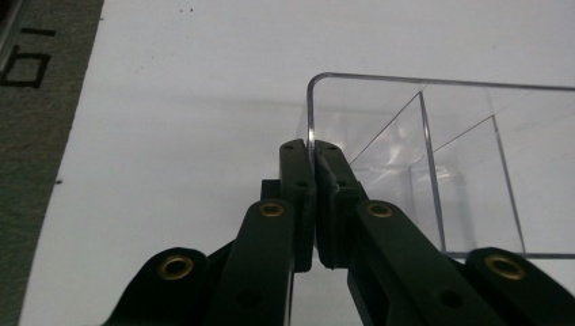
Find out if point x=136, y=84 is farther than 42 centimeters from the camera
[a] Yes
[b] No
[b]
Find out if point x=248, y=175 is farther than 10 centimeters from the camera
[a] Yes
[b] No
[a]
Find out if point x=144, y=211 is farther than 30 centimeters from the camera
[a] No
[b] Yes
[a]
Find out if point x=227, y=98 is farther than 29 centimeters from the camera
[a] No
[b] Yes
[a]
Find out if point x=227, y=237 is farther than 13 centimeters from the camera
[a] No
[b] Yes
[b]
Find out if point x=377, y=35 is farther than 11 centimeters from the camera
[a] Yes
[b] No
[a]
